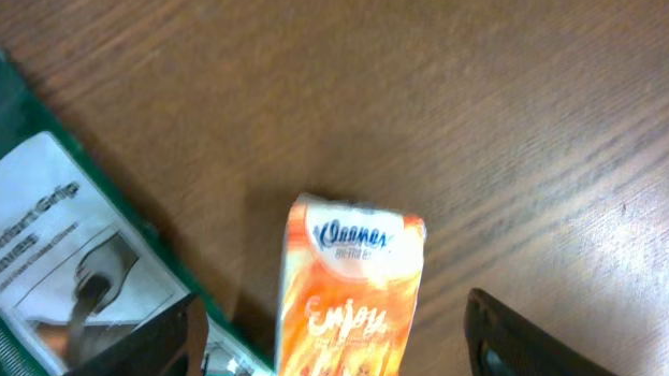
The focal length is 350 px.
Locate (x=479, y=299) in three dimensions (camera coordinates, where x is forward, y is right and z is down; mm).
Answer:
(87, 36, 28)

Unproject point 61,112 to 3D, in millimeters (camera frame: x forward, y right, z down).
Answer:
(153, -120, -33)

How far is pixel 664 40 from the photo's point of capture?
0.505ft

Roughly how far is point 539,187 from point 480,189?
27mm

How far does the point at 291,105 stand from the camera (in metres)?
0.15

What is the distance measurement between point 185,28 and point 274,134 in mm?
60

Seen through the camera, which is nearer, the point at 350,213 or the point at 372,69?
the point at 350,213

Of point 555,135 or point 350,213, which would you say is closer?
point 350,213

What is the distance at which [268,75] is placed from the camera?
0.15m

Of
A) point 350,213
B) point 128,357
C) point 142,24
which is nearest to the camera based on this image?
point 128,357

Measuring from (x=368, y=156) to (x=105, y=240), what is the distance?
114 millimetres

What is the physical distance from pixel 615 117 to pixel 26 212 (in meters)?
0.26

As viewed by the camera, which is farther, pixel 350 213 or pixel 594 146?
pixel 594 146

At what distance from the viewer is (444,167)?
0.513 feet

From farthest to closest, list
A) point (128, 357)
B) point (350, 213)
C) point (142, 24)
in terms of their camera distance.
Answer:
1. point (142, 24)
2. point (350, 213)
3. point (128, 357)

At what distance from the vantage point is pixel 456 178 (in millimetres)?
157

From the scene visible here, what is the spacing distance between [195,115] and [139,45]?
0.04 meters

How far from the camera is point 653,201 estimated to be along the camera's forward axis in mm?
158

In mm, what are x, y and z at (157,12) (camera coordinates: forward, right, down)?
(150, -77, -76)

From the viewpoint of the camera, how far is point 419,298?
160mm

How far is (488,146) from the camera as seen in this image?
0.511 ft

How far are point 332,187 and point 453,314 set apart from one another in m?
0.08

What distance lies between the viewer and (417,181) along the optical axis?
15.7 cm
